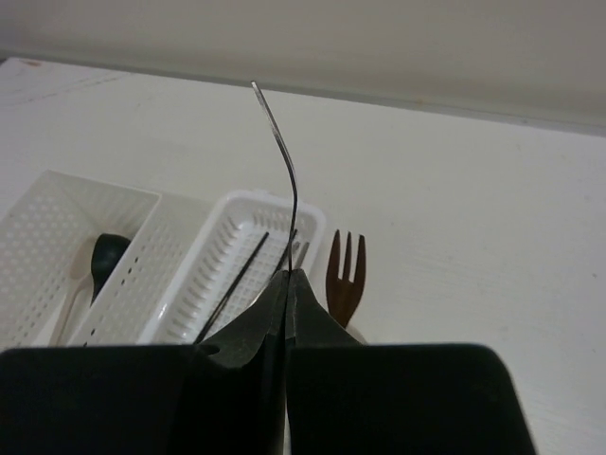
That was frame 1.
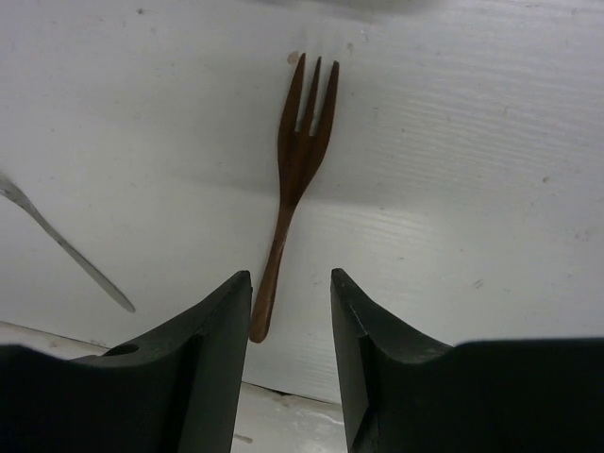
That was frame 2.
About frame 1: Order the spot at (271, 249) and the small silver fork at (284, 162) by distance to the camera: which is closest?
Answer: The spot at (271, 249) is in front.
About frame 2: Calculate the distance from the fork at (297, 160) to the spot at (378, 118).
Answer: 1.6 inches or so.
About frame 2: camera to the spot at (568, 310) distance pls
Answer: Somewhere near 7.5 inches.
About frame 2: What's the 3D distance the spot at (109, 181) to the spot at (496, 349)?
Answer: Approximately 8.4 inches.
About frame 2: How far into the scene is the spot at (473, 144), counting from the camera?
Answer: About 6.4 inches.
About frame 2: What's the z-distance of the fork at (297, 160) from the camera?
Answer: The fork at (297, 160) sits about 6.9 inches away.
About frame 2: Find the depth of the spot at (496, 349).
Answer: About 1.3 inches.
